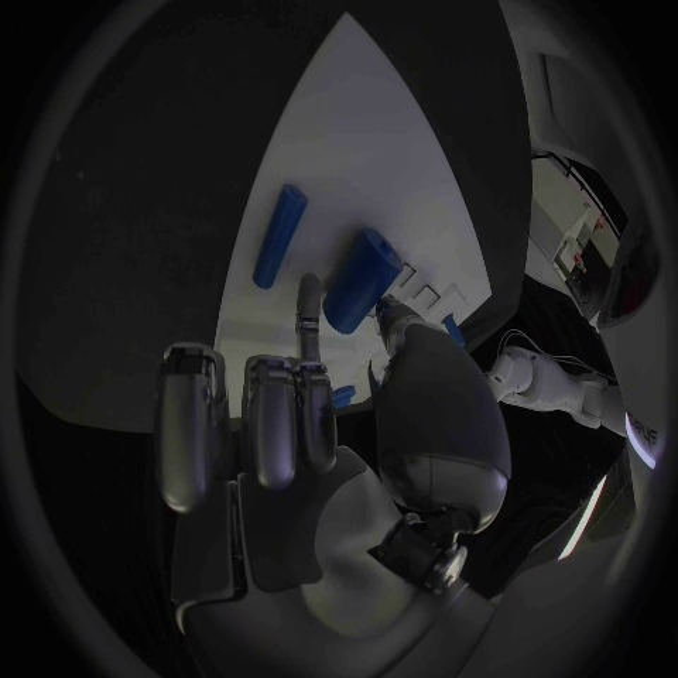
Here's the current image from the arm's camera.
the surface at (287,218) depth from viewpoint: 0.085 m.
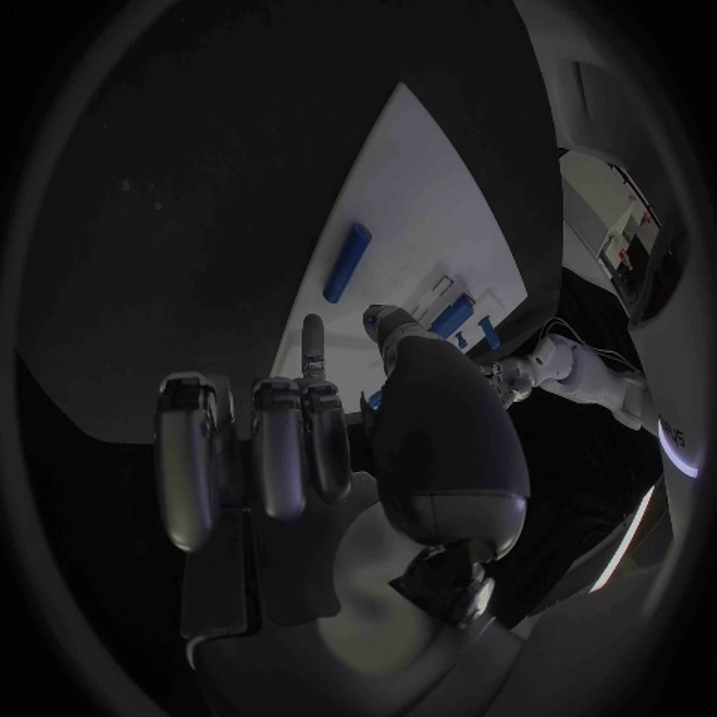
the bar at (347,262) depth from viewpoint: 0.127 m.
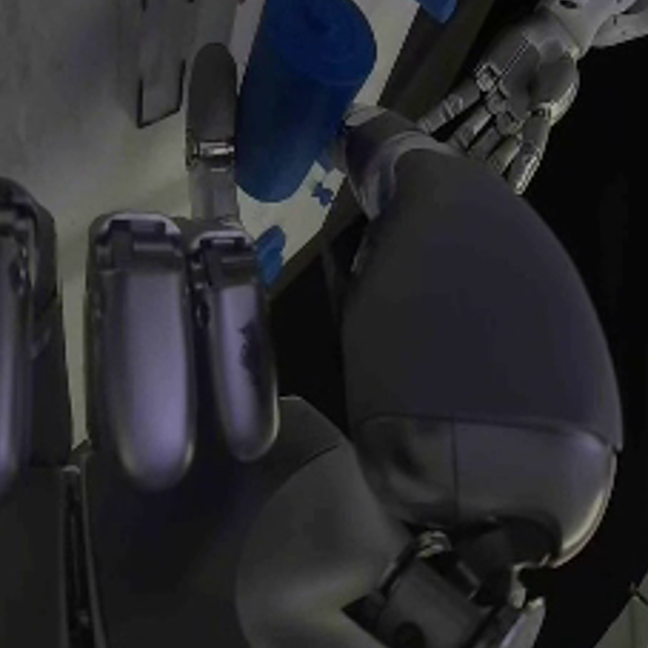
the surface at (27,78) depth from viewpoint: 0.074 m.
